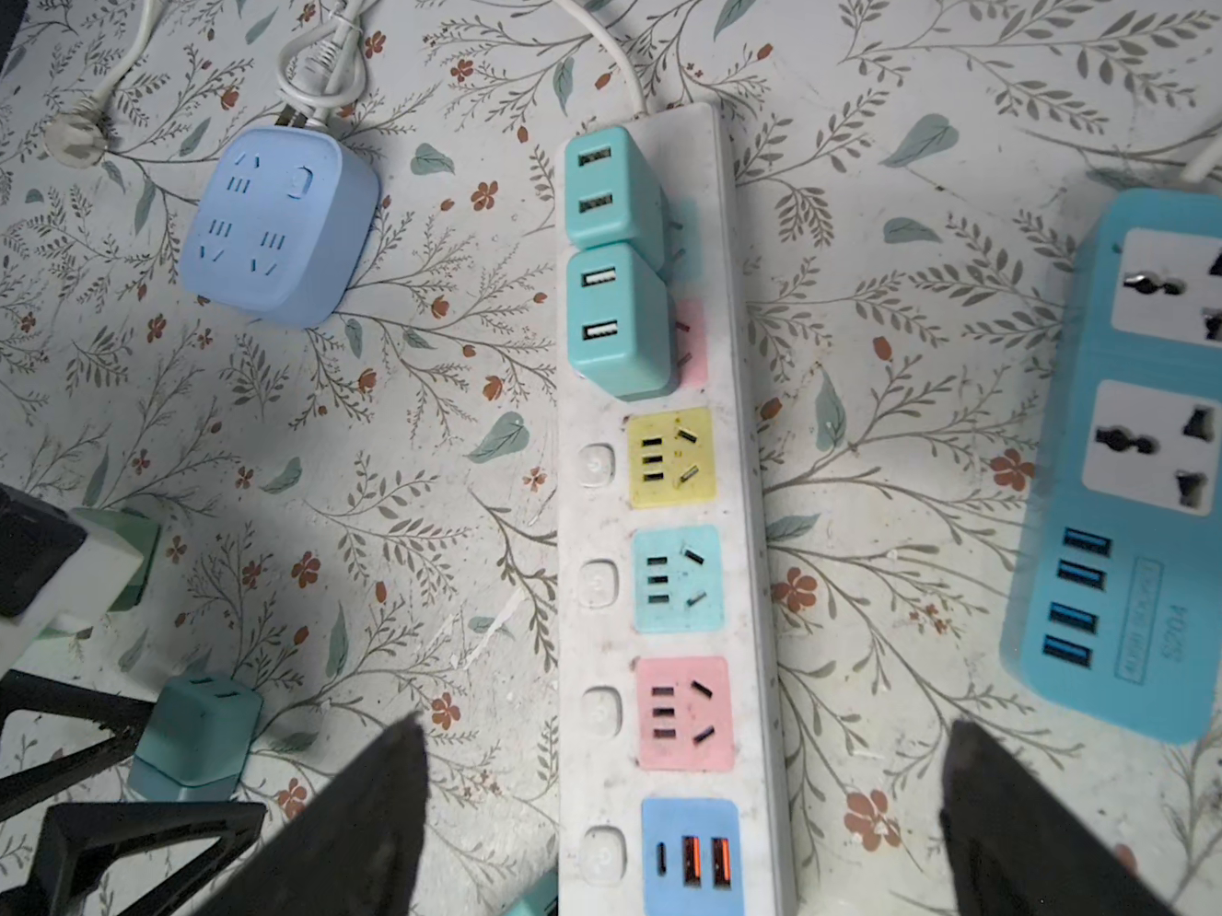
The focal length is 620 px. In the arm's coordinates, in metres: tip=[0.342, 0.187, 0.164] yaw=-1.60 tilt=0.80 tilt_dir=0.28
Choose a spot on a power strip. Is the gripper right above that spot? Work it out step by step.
Power strip: pixel (677, 889)
Going straight down, the gripper lands at: (798, 659)
Gap right in the image ≈ -0.040 m
Gap up in the image ≈ -0.064 m
Image right, in the arm's axes = (cos(yaw), sin(yaw)) = (cos(-1.60), sin(-1.60)) = (-0.029, -1.000)
Image up, in the arm's axes = (-sin(yaw), cos(yaw)) = (1.000, -0.029)
Move = gap right * image right + gap up * image up = -0.040 * (-0.029, -1.000) + (-0.064) * (1.000, -0.029) = (-0.063, 0.042) m
New position = tip + move = (0.342, 0.187) + (-0.063, 0.042) = (0.279, 0.229) m
Length of the move = sqrt((-0.063)^2 + 0.042^2) = 0.076 m
Lined up (within 0.02 m)? 0.076 >= 0.02, so no
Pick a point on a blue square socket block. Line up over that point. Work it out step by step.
Blue square socket block: pixel (616, 206)
Going straight down, the gripper lands at: (798, 659)
Gap right in the image ≈ -0.044 m
Gap up in the image ≈ 0.142 m
Image right, in the arm's axes = (cos(yaw), sin(yaw)) = (cos(-1.60), sin(-1.60)) = (-0.029, -1.000)
Image up, in the arm's axes = (-sin(yaw), cos(yaw)) = (1.000, -0.029)
Move = gap right * image right + gap up * image up = -0.044 * (-0.029, -1.000) + 0.142 * (1.000, -0.029) = (0.143, 0.040) m
New position = tip + move = (0.342, 0.187) + (0.143, 0.040) = (0.485, 0.227) m
Length of the move = sqrt(0.143^2 + 0.040^2) = 0.148 m
Lined up already (within 0.02 m)? 0.148 >= 0.02, so no
